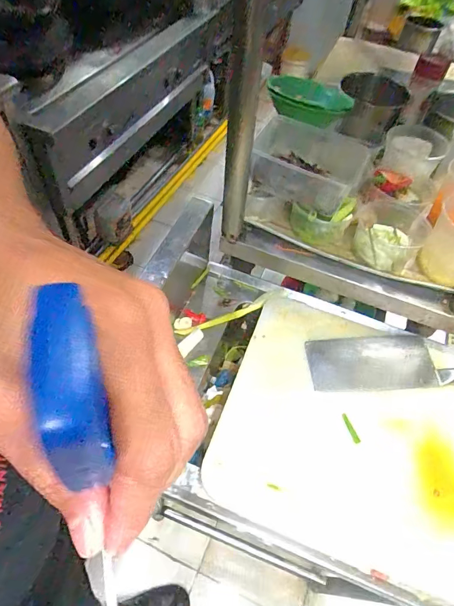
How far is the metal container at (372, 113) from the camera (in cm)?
72.6
